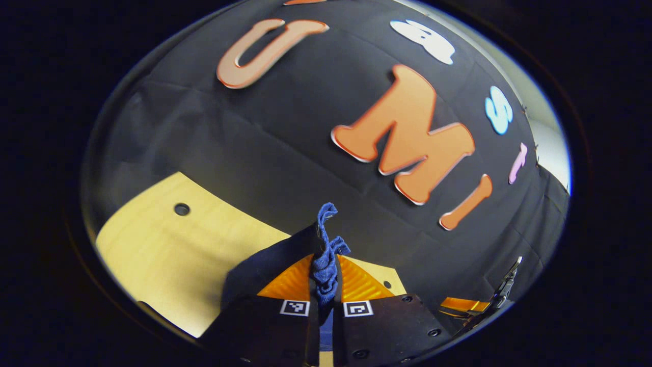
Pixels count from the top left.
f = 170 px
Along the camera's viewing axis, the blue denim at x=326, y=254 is 4.8 inches out.
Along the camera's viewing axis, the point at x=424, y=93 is 12.4 inches out.
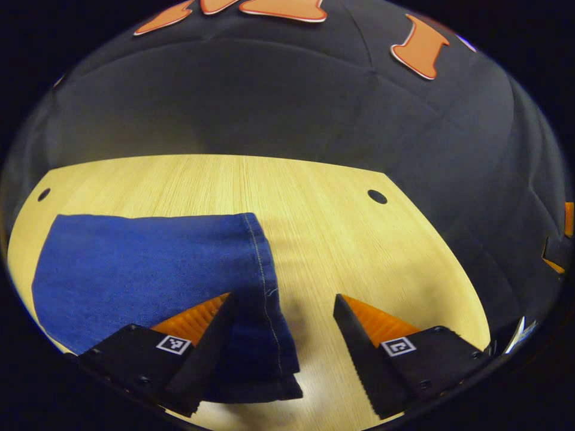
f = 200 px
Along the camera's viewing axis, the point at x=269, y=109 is 12.6 inches out.
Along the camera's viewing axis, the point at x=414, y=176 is 16.5 inches out.
